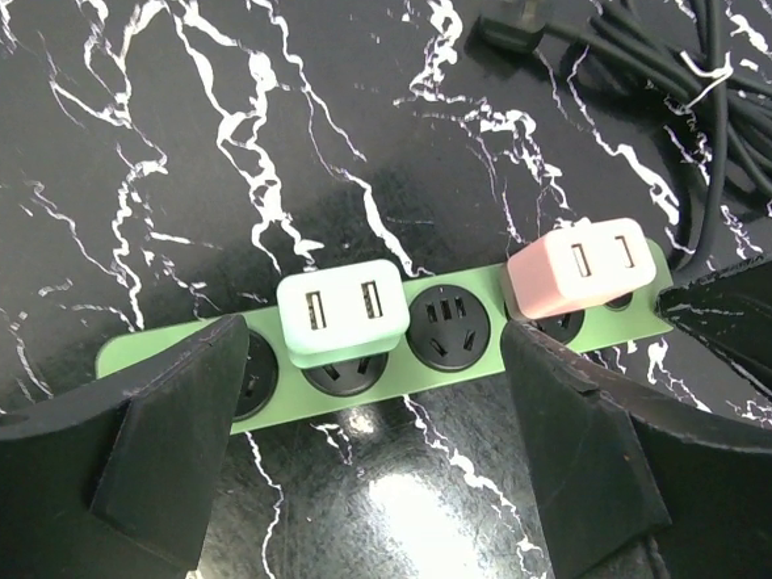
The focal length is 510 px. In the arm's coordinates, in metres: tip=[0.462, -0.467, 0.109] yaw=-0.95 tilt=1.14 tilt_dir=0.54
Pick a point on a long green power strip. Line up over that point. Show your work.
Long green power strip: at (296, 401)
Where the gripper would land: (369, 339)
Gap right in the image: about -0.021 m
Gap up in the image: about -0.018 m
Image right, in the arm's axes = (cos(yaw), sin(yaw)) = (cos(-0.95), sin(-0.95)) = (0.582, -0.813)
Image up, in the arm's axes = (-sin(yaw), cos(yaw)) = (0.813, 0.582)
Move = gap right * image right + gap up * image up = -0.021 * (0.582, -0.813) + (-0.018) * (0.813, 0.582) = (-0.027, 0.007) m
Goal = tip + move = (0.462, -0.467) + (-0.027, 0.007) = (0.435, -0.460) m
Length of the move = sqrt((-0.027)^2 + 0.007^2) = 0.028 m
Lined up to begin with (within 0.02 m)? 0.028 >= 0.02, so no
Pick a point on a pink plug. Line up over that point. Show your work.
Pink plug: at (579, 267)
Where the gripper would land: (369, 339)
Gap right in the image: about 0.074 m
Gap up in the image: about 0.027 m
Image right, in the arm's axes = (cos(yaw), sin(yaw)) = (cos(-0.95), sin(-0.95)) = (0.582, -0.813)
Image up, in the arm's axes = (-sin(yaw), cos(yaw)) = (0.813, 0.582)
Move = gap right * image right + gap up * image up = 0.074 * (0.582, -0.813) + 0.027 * (0.813, 0.582) = (0.065, -0.044) m
Goal = tip + move = (0.462, -0.467) + (0.065, -0.044) = (0.527, -0.511) m
Length of the move = sqrt(0.065^2 + (-0.044)^2) = 0.078 m
Lined up to begin with (within 0.02 m)? 0.078 >= 0.02, so no
